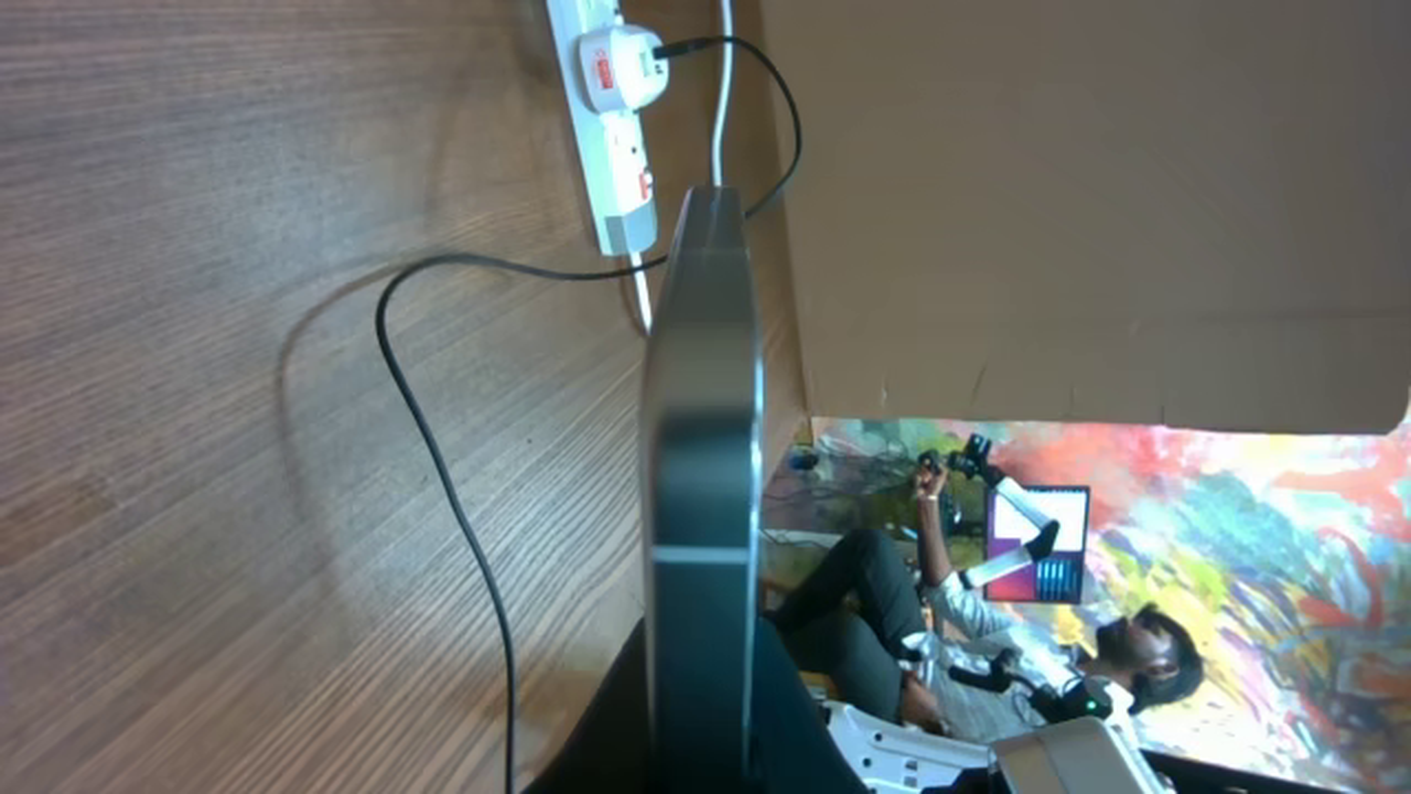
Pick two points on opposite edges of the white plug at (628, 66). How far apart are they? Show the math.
Real size ≈ 5.7 cm
Opposite edges: (582, 75), (665, 60)
Size in pixels = √((665 − 582)² + (75 − 60)²) = 84 px
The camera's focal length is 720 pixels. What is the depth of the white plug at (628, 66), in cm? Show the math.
Depth = focal length × real size / size in pixels = 720 × 5.7 / 84 = 48.9 cm
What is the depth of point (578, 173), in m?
0.50
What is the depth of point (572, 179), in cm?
49.3
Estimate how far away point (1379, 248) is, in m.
0.69
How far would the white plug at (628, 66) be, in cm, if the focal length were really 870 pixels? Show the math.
Depth = focal length × real size / size in pixels = 870 × 5.7 / 84 = 59.0 cm
